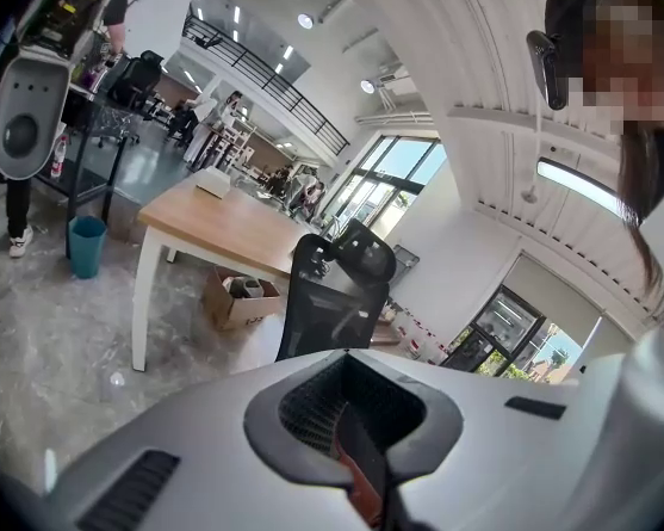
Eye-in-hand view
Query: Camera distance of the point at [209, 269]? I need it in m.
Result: That's 1.525 meters.
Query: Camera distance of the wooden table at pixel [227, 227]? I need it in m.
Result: That's 0.610 meters.
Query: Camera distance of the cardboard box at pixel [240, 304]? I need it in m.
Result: That's 1.063 meters.
